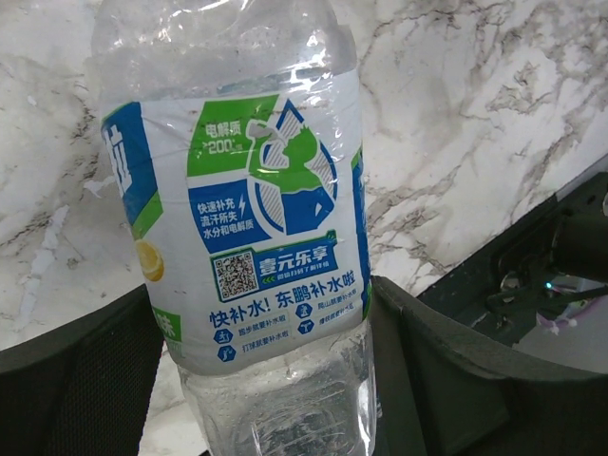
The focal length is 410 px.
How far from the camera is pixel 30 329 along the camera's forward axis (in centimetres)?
18.9

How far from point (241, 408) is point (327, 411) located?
25 mm

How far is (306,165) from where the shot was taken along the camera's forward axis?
0.309ft

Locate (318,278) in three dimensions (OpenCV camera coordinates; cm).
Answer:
(0.4, 1.3, 10.4)

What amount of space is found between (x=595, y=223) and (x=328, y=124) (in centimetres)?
39.7

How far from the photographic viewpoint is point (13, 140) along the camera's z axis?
0.562ft

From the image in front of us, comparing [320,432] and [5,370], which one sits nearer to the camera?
[5,370]

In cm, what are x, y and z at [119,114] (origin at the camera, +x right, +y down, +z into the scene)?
(-3.8, -2.3, 8.2)

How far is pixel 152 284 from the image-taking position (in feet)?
0.319

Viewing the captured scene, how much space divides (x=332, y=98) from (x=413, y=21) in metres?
0.223

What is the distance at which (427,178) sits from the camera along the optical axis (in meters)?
0.313

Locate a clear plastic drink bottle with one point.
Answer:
[261,229]

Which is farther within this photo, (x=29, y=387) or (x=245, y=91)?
(x=245, y=91)

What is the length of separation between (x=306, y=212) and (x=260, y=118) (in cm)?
2.4

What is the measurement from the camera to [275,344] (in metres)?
0.106

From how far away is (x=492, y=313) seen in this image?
387 millimetres

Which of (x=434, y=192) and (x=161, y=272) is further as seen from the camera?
(x=434, y=192)

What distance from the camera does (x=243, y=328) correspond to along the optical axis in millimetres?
102
